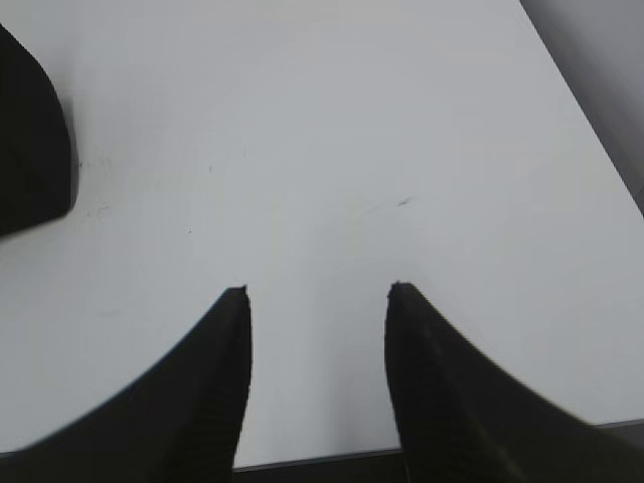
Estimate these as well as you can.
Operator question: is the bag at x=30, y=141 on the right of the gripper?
no

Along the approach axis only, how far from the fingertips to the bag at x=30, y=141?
~25.8cm

